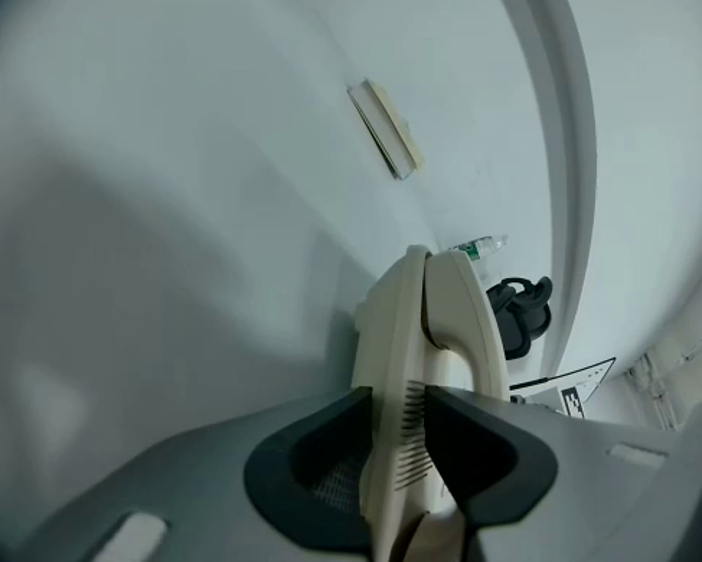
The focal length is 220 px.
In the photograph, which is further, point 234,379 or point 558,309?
point 558,309

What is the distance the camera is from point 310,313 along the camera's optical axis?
0.14 m

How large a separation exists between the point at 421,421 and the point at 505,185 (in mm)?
1009

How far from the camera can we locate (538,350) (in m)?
1.43

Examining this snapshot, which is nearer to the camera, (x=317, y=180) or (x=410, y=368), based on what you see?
(x=410, y=368)

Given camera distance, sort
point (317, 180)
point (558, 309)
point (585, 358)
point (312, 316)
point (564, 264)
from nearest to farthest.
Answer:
point (312, 316), point (317, 180), point (564, 264), point (558, 309), point (585, 358)

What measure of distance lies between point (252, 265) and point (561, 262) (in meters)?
1.47

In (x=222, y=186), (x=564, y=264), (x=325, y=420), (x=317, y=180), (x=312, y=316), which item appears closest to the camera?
(x=325, y=420)

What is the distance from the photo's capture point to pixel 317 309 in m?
0.15

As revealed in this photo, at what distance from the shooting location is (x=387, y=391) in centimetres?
9.4

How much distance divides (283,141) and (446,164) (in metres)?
0.79

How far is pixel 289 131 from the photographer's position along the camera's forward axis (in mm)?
178

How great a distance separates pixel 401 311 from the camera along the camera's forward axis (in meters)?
0.11

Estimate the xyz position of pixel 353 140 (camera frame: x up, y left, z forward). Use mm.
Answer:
(222, 3, 314)

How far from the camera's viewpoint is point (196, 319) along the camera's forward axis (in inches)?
3.35

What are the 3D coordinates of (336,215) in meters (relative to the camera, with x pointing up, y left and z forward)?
(0.063, 0.015, 0.208)

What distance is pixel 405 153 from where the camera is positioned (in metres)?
0.41

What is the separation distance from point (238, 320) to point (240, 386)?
0.099 feet

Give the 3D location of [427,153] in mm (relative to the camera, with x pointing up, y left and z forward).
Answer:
(495, -274, 731)

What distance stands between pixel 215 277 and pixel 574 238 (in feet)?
4.71

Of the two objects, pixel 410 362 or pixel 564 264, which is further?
pixel 564 264

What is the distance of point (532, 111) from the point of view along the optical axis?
0.52 metres

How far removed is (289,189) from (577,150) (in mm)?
1139
